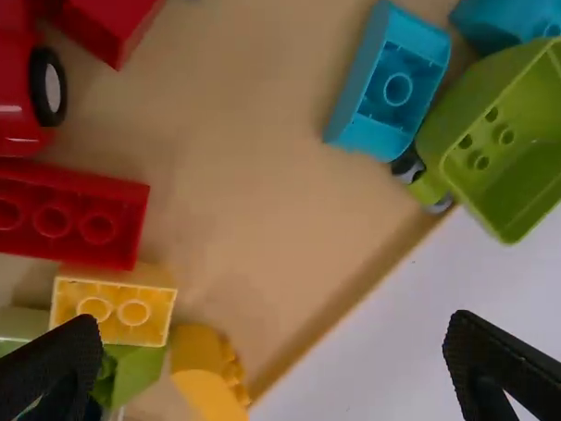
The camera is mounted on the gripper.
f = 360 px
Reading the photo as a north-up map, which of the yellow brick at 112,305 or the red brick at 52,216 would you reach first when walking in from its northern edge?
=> the red brick
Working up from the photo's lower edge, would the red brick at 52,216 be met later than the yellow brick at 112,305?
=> yes
